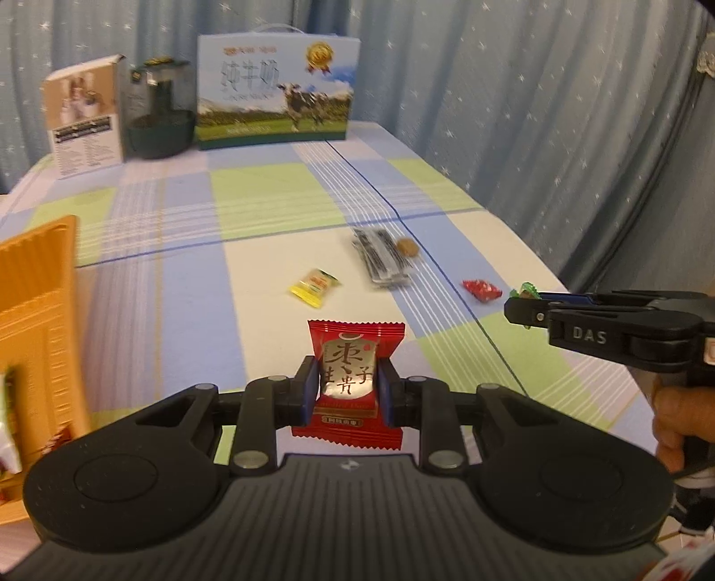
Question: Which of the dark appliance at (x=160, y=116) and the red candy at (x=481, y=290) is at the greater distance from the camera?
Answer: The dark appliance, I'd say.

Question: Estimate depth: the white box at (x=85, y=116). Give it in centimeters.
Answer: About 35.7cm from the camera.

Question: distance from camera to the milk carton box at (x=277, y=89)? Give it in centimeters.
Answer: The depth is 48.3cm.

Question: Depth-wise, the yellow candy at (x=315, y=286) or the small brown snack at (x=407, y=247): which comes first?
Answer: The yellow candy, it seems.

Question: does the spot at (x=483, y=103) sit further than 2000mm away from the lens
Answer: No.

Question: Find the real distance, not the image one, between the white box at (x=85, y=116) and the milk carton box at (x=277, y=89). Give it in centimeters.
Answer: I'd say 33.2cm.

